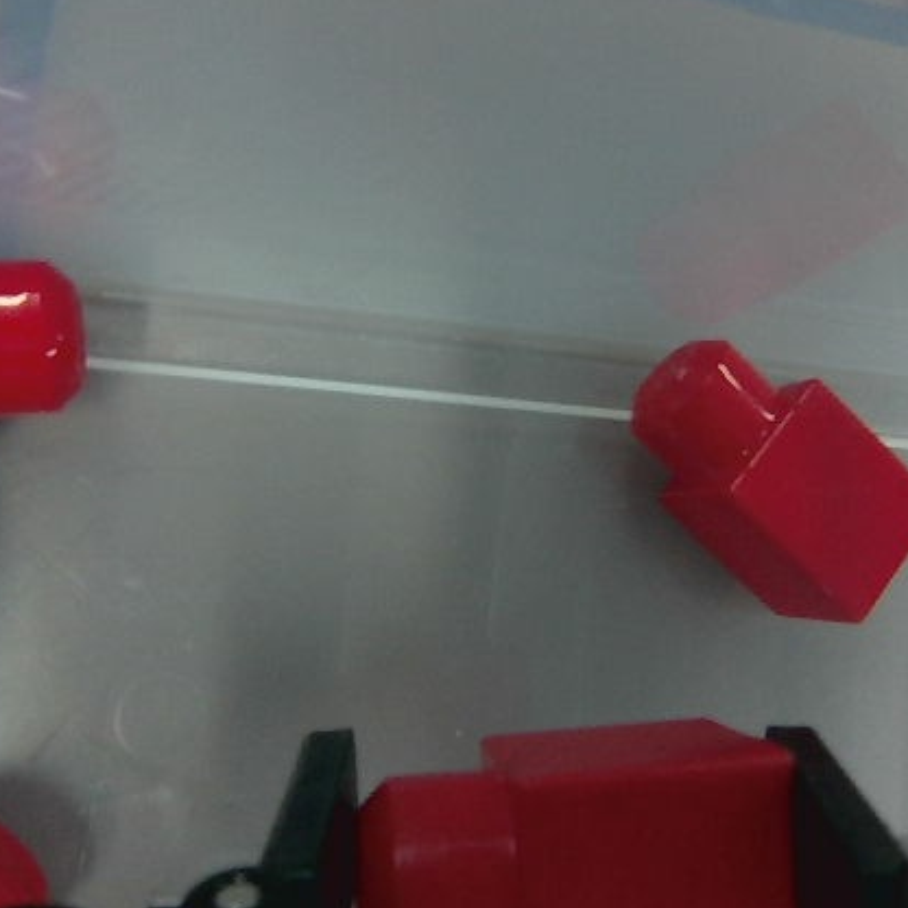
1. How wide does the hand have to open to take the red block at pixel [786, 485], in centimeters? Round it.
Approximately 4 cm.
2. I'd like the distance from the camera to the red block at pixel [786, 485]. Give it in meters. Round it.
Depth: 0.19 m.
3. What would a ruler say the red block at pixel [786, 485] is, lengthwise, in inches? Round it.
2 in or so.
